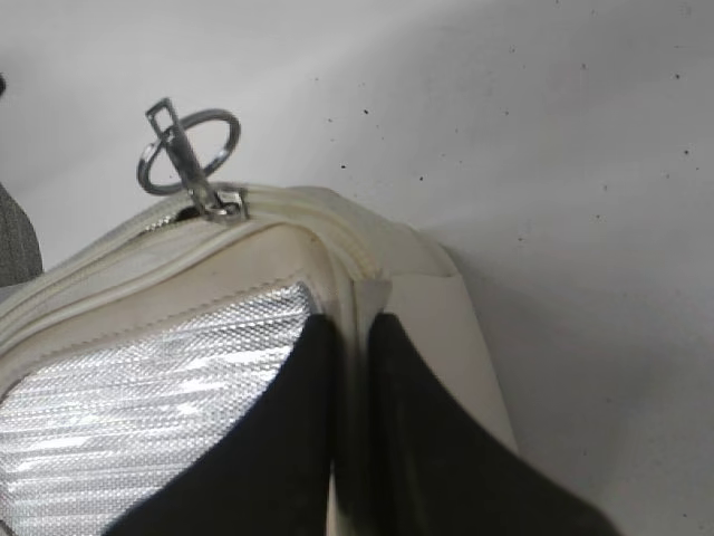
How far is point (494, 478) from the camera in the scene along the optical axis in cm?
6.5

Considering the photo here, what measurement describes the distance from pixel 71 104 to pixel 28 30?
2.34 inches

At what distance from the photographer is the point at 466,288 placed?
9.33 inches

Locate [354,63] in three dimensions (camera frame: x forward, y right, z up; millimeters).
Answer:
(257, -2, 86)

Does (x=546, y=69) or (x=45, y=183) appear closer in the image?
(x=546, y=69)

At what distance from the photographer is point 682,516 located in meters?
0.21

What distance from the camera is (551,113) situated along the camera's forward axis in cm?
22.7

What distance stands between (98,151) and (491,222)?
8.57 inches

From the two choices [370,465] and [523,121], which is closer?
[370,465]

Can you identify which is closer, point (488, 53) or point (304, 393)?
point (304, 393)

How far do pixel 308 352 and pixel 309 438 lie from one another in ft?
0.08

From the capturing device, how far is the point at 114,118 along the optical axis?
0.30 meters

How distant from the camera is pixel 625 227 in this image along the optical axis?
21.7 cm

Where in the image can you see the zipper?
(223, 207)

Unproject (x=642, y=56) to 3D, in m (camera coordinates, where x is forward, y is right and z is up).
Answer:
(0.217, 0.111, 0.075)

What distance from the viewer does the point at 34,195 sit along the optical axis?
12.63 inches

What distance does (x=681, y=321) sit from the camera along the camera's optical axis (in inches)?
8.26

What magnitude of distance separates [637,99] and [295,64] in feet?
0.50
